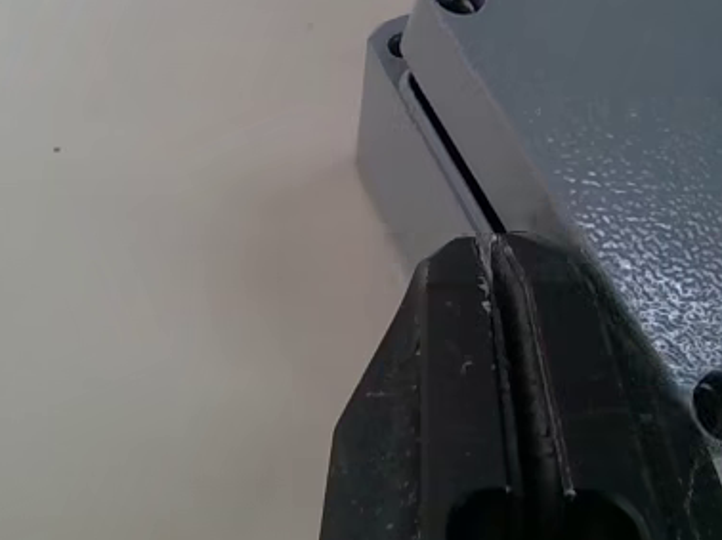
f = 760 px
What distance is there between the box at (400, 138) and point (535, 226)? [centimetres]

3.2 centimetres

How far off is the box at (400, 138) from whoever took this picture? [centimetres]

Around 11.6 centimetres.

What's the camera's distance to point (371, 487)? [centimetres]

Point (371, 487) sits about 6.2 centimetres away.

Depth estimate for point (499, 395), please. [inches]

Point (499, 395) sits about 2.7 inches away.

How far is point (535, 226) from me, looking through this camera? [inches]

Roughly 3.6 inches.

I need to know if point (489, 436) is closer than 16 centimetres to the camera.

Yes

